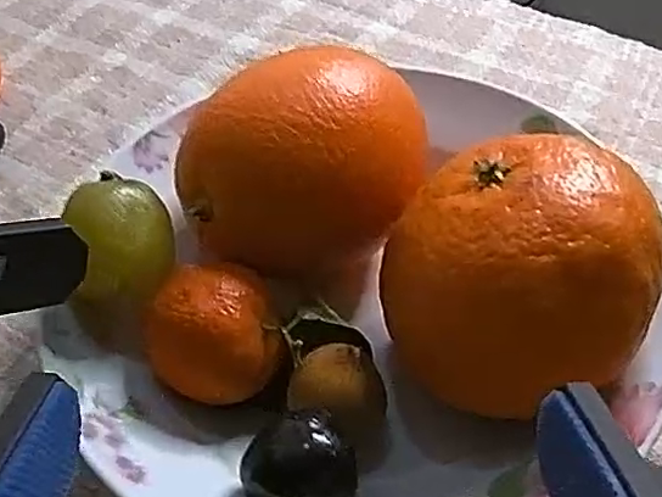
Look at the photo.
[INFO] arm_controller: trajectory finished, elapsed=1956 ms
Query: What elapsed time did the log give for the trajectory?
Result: The log gave an elapsed time of 1956 ms.
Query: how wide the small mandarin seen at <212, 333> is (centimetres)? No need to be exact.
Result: Just about 4 centimeters.
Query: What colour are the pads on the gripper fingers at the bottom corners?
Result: Blue
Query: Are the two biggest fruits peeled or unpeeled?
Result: Unpeeled
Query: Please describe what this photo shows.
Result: A floral-patterned white plate holds two large orange citrus fruits, a smaller orange one, a green fruit, a brownish fruit and a dark, shiny one. The plate rests on a checked cloth, and parts of a gripper show at the edges of the picture.
